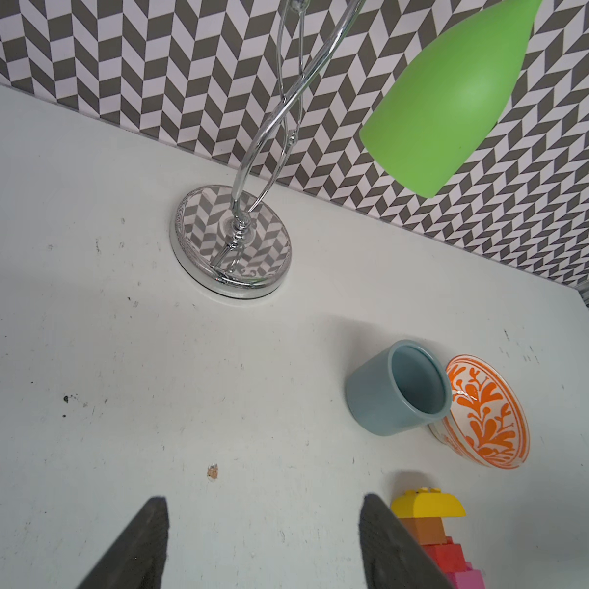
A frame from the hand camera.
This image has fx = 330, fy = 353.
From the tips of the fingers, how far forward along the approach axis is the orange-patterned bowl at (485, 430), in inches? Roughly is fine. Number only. 9
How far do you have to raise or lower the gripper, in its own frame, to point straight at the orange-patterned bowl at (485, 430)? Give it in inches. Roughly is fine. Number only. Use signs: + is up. -8
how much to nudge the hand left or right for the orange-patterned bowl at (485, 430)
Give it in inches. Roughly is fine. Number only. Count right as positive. +11
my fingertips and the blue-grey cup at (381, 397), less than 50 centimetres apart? yes
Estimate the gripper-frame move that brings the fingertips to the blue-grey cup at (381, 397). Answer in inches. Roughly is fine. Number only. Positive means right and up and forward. (+5, -5, +7)
